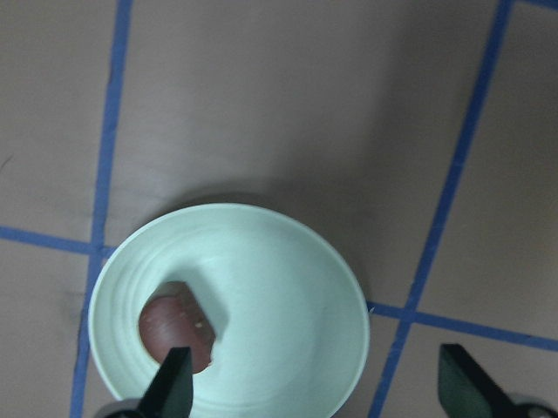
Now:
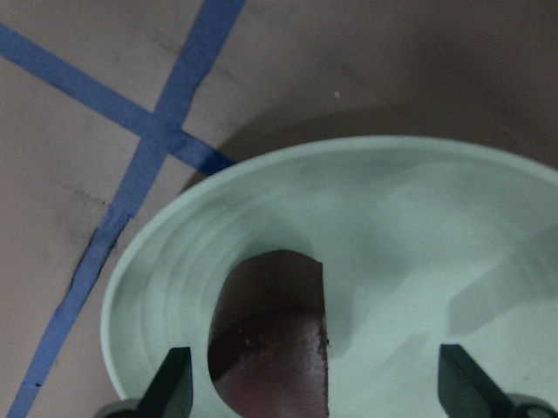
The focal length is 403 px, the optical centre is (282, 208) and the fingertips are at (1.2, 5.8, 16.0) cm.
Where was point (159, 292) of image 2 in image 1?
[120, 329]
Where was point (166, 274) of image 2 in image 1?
[120, 318]
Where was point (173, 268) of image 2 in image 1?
[122, 313]
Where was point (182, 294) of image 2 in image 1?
[133, 328]
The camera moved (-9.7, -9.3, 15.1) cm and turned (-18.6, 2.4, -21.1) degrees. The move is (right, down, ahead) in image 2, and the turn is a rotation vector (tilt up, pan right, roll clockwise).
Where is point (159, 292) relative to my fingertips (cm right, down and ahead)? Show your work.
In image 1: (120, 329)
Lens distortion: small
With the camera's turn undone = (120, 329) rotated by (18.6, -2.4, 21.1) degrees = (95, 130)
Shift in y = 130 − 292 = -162 px
Pixels from centre = 130 − 208 = -78 px
Depth = (focal length × move down − pixels from centre × move ahead) / shift = (403 × (-9.3) − (-78) × 15.1) / (-162) = (-3747.9 − (-1177.8)) / (-162) = -2570.1 / (-162) = 15.9 cm
Right of the camera = (x − centre x) × depth / focal length = (159 − 282) × 15.9 / 403 = -4.9 cm
Down from the camera = (y − centre y) × depth / focal length = (292 − 208) × 15.9 / 403 = 3.3 cm
Offset = (right, down, depth) − fingertips = (-4.9, 3.3, 15.9) − (1.2, 5.8, 16.0) = (-6.1, -2.5, -0.1) cm
Between the fingers? no
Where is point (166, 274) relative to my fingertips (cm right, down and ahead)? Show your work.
In image 1: (120, 318)
Lens distortion: small
With the camera's turn undone = (120, 318) rotated by (18.6, -2.4, 21.1) degrees = (97, 119)
Shift in y = 119 − 274 = -155 px
Pixels from centre = 119 − 208 = -89 px
Depth = (focal length × move down − pixels from centre × move ahead) / shift = (403 × (-9.3) − (-89) × 15.1) / (-155) = (-3747.9 − (-1343.9)) / (-155) = -2404 / (-155) = 15.5 cm
Right of the camera = (x − centre x) × depth / focal length = (166 − 282) × 15.5 / 403 = -4.5 cm
Down from the camera = (y − centre y) × depth / focal length = (274 − 208) × 15.5 / 403 = 2.5 cm
Offset = (right, down, depth) − fingertips = (-4.5, 2.5, 15.5) − (1.2, 5.8, 16.0) = (-5.7, -3.3, -0.5) cm
Between the fingers? no
